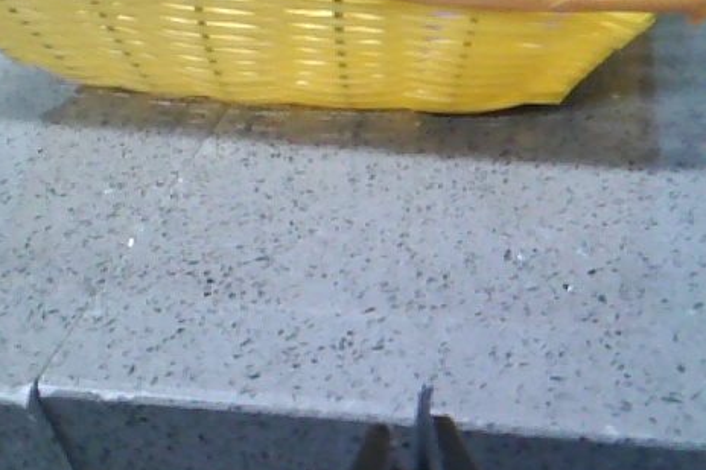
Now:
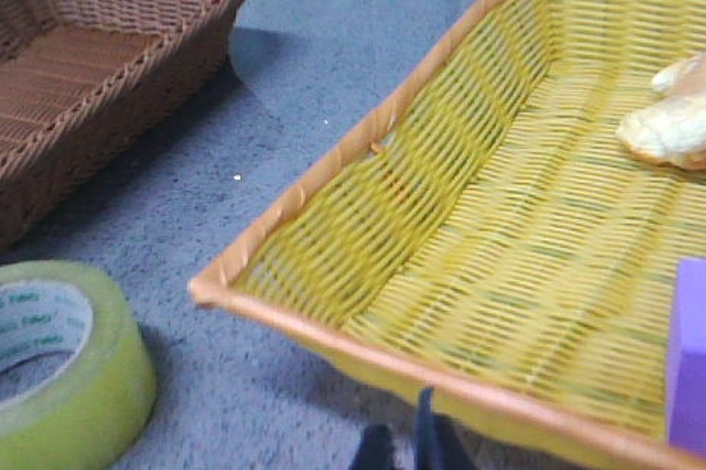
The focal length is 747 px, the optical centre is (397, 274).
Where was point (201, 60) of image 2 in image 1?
out of view
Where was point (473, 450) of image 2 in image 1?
[212, 124]
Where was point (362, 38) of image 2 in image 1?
out of view
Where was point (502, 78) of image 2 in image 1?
out of view
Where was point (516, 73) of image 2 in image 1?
out of view
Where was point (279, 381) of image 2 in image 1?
out of view
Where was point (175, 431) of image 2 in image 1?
out of view
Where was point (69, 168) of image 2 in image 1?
out of view
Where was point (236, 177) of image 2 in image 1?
out of view
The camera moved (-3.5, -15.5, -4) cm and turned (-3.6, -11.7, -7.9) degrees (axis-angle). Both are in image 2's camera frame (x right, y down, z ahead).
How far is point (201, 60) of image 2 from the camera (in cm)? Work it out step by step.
Same point in image 1: out of view, so can't triangulate
Depth ≈ 56.4 cm
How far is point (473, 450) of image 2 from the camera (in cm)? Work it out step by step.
Same point in image 1: (212, 124)
Lens distortion: small
With the camera's turn undone = (212, 124) rotated by (3.6, 11.7, 7.9) degrees = (391, 66)
Parallax in y = 66 − 450 = -384 px
Pixels from centre = 66 − 274 = -208 px
Depth = (focal length × move down − pixels from centre × move ahead) ÷ parallax = (747 × (-15.5) − (-208) × (-4)) ÷ (-384) = (-11578.5 − 832) ÷ (-384) = -12410.5 ÷ (-384) = 32.3 cm
